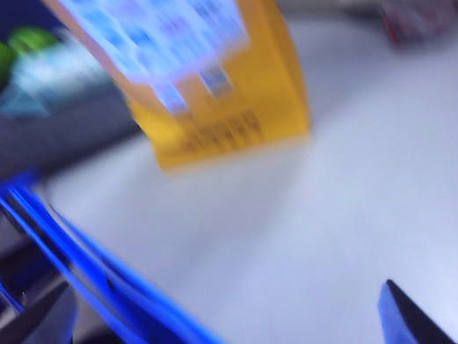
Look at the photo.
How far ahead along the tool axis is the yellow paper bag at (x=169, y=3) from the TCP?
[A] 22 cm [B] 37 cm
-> [A] 22 cm
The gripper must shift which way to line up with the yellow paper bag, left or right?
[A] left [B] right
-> [A] left
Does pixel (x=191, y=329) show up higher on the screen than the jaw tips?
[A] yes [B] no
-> [B] no
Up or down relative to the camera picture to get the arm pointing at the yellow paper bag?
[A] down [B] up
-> [B] up
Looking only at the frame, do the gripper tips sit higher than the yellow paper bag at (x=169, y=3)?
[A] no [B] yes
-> [A] no
